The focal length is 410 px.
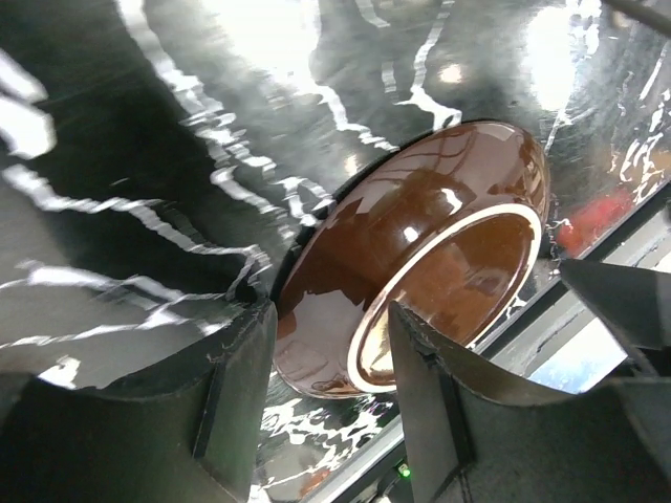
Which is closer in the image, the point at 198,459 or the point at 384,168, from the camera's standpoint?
the point at 198,459

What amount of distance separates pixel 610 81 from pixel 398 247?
131 mm

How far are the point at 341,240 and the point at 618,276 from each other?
22.7 cm

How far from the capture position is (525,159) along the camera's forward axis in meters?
0.160

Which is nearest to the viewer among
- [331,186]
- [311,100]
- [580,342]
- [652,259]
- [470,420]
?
[470,420]

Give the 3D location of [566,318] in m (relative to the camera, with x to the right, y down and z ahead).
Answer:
(0.205, 0.056, 0.363)

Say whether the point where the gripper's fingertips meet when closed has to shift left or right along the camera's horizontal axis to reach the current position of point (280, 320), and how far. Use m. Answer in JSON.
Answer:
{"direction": "left", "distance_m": 0.020}

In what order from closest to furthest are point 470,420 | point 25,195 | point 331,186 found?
point 470,420 < point 25,195 < point 331,186

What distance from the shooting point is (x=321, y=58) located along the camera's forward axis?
10.4 centimetres

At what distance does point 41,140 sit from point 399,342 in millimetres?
105

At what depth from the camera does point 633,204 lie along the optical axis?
290mm

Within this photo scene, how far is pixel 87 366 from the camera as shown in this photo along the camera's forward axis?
12.5cm

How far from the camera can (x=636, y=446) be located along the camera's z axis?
3.4 centimetres

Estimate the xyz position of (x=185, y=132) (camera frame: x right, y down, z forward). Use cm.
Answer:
(-3.7, -3.0, 9.8)

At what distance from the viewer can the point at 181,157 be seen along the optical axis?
0.332 ft

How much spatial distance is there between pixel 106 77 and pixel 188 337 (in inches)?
3.41

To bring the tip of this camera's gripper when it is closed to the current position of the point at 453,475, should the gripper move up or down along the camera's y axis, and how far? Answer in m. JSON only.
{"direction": "down", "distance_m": 0.020}

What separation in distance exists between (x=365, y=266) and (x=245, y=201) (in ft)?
0.155

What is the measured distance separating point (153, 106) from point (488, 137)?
0.370 feet

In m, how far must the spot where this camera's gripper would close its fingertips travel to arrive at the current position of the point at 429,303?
0.051

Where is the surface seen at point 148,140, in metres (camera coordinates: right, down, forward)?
(-0.044, -0.027, 0.095)

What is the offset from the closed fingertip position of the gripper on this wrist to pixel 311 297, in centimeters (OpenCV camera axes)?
(-0.7, -0.4, -0.1)

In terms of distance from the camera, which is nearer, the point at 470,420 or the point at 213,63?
the point at 470,420

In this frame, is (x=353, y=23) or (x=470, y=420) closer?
(x=470, y=420)

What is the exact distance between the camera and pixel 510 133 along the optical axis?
6.10 inches

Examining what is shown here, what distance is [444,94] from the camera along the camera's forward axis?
134 mm

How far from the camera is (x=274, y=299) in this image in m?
0.151
